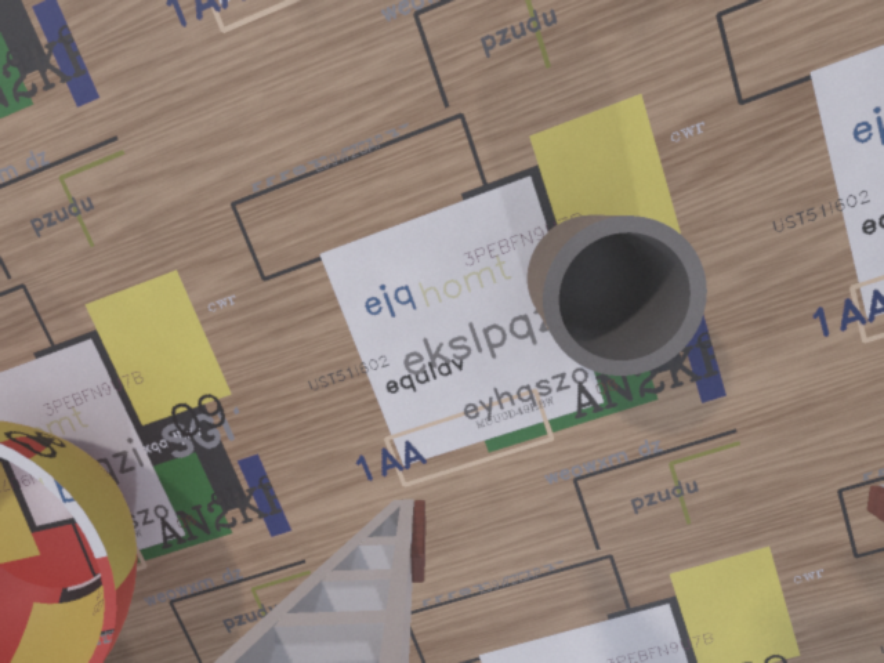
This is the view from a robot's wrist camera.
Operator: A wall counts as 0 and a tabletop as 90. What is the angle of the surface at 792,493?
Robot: 90°
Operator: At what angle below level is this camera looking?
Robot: 78°
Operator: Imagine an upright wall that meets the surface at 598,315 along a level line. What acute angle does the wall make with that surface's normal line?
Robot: 0°
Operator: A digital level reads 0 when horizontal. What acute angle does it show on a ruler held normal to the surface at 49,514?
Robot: 90°
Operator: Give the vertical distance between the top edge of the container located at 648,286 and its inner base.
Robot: 4.6 cm
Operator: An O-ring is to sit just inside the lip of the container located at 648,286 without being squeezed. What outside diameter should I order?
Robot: 3.7 cm
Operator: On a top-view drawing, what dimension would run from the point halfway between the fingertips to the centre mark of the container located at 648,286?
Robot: 3.7 cm
